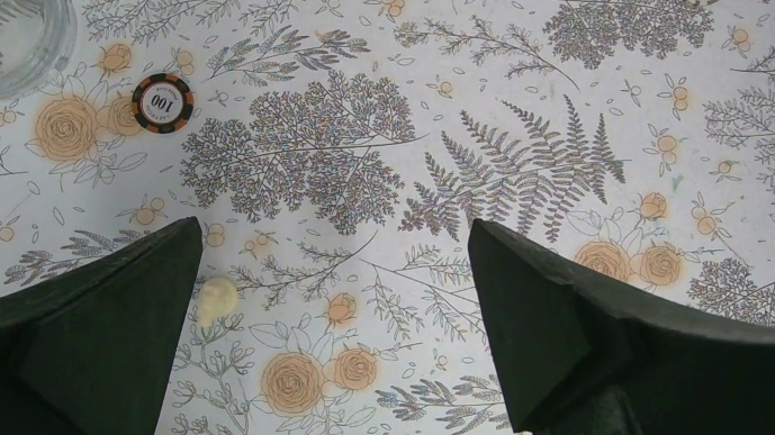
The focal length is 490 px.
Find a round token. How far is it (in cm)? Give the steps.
Pixel: (161, 94)
Edge pixels: (132, 103), (192, 103)
Apparent span = 192 - 132 = 60 px
True span ≈ 3.9 cm
Distance from the camera = focal length * true span / apparent span = 490 * 3.9 / 60 = 31.9 cm
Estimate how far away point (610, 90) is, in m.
0.33
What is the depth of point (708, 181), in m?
0.33
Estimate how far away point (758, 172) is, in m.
0.33
